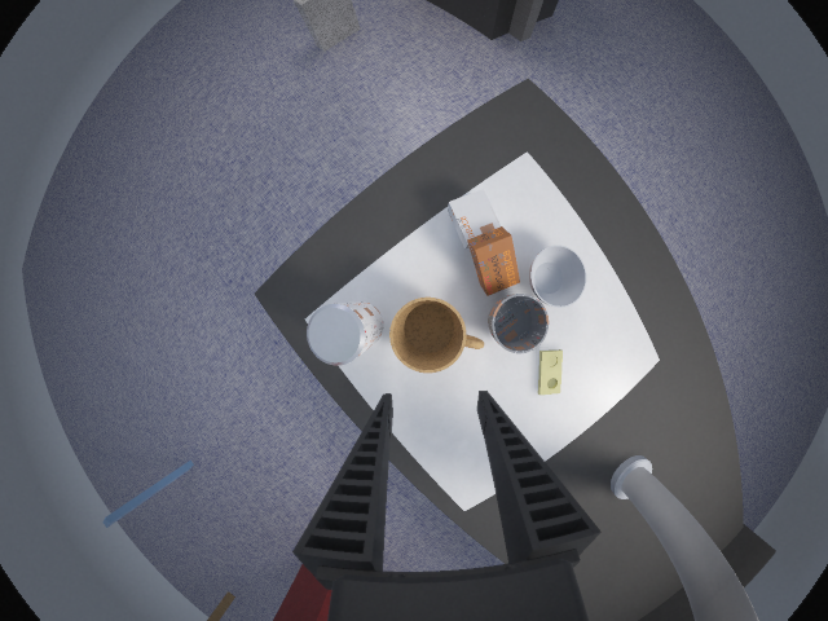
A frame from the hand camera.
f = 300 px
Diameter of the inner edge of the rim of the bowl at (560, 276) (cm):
7.9
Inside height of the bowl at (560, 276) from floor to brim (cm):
4.1
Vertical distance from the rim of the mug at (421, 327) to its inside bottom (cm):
8.0
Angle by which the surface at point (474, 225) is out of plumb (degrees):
90
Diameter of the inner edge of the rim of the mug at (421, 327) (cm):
7.9
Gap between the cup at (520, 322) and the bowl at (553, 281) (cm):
0.6
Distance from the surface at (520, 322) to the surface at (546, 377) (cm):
9.0
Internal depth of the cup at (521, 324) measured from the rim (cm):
5.2
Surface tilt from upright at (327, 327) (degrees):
90
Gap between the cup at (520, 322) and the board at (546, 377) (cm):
3.0
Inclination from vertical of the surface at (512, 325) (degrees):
90
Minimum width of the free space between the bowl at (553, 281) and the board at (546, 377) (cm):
6.9
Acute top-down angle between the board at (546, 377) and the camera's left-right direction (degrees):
88
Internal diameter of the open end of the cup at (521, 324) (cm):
6.9
